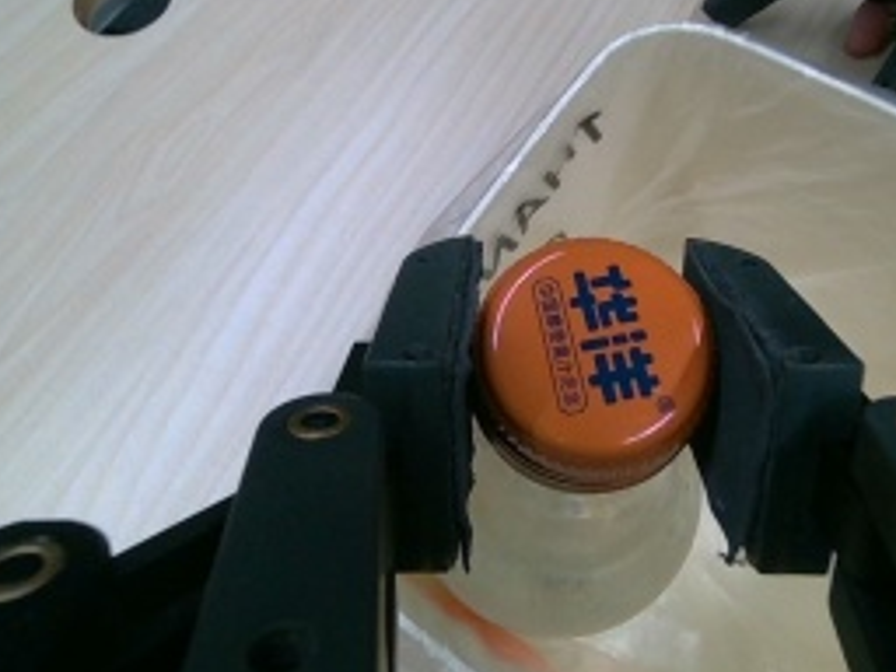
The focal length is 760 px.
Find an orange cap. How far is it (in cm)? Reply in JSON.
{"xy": [596, 341], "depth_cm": 8.9}
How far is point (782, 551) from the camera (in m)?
0.08
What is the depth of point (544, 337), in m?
0.09
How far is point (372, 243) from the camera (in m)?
0.33
